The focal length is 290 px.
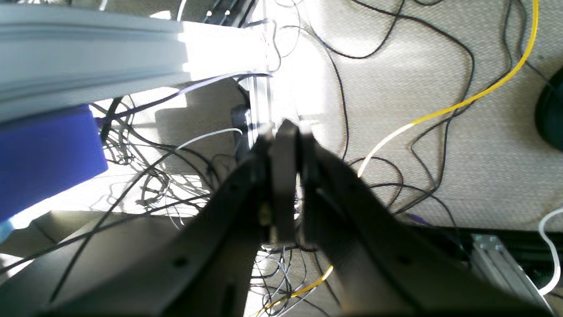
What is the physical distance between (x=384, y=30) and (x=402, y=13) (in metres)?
0.045

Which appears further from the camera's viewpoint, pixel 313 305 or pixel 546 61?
pixel 313 305

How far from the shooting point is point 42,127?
0.510 feet

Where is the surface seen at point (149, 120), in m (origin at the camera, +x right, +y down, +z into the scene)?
(-0.351, -0.102, 0.778)

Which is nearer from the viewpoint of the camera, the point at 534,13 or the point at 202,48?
the point at 202,48

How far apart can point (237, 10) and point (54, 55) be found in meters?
0.431

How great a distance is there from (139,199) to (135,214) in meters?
0.058

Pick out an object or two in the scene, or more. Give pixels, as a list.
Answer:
- yellow cable (482,93)

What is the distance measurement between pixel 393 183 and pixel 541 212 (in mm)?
344

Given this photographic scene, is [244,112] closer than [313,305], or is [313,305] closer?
[244,112]

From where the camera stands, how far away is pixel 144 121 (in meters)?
0.782

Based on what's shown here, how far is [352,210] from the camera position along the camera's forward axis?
0.073 meters

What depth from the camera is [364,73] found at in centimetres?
62.1

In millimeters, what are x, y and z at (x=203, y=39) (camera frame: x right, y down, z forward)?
(-88, -135, 328)

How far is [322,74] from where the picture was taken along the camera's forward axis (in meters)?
0.641

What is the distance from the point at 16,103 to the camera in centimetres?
15.5

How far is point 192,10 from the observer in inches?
25.28

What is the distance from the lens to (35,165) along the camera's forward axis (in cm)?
15.4
